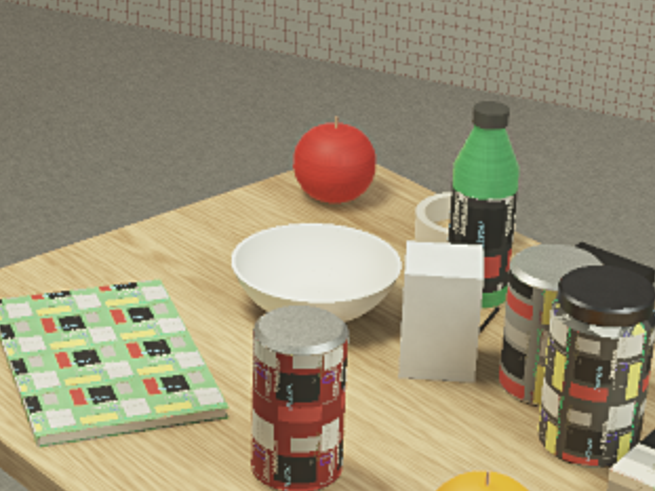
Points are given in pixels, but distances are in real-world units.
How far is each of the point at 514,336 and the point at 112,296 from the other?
350mm

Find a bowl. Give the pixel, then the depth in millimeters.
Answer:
(316, 268), 1538 millimeters

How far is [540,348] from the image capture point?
52.85 inches

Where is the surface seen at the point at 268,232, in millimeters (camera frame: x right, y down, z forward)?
(-51, -11, 1528)

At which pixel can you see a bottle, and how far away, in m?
(487, 197), 1.460 m

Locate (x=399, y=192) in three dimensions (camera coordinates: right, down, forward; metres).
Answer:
(0.069, -0.051, 1.709)

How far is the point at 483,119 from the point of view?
1444mm

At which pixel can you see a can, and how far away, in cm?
(298,399), 121.4 cm

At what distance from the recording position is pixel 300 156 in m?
1.655

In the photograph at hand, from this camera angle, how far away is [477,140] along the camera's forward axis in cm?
145.5

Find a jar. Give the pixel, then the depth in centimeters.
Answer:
(597, 365), 125.1 centimeters

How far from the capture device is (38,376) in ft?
4.486

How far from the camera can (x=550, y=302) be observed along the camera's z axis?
1323 mm

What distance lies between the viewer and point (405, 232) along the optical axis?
1.632m

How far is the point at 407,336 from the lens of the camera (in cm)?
138.3
